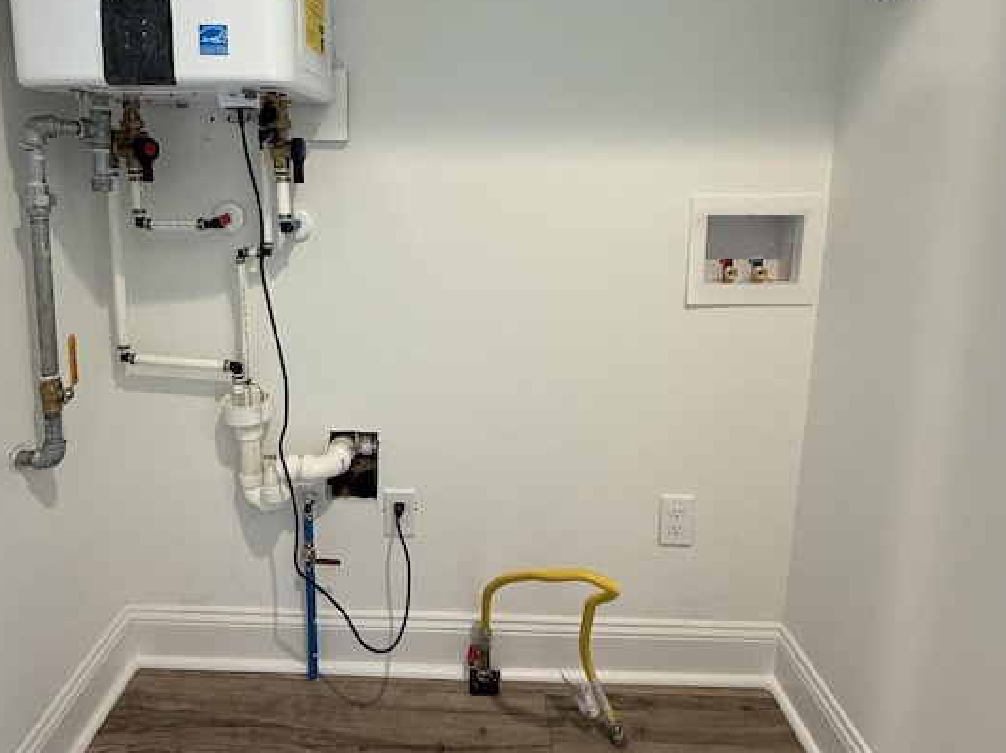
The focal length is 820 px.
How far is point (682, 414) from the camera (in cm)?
142.2
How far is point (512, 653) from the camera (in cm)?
148.6
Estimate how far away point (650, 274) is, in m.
1.382
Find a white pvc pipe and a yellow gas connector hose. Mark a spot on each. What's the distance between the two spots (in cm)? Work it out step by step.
White pvc pipe: pixel (117, 272), depth ≈ 136.0 cm
Yellow gas connector hose: pixel (584, 640), depth ≈ 137.1 cm
Offset across the image ≈ 98.8 cm
Depth offset = 137.1 − 136.0 = 1.1 cm
Distance = √(offset across the image² + depth offset²) = √(98.8² + 1.1²) = 98.8 cm
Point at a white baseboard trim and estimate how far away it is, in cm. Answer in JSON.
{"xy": [450, 646], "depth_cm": 149.0}
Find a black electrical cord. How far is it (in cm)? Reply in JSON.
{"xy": [284, 433], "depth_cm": 143.9}
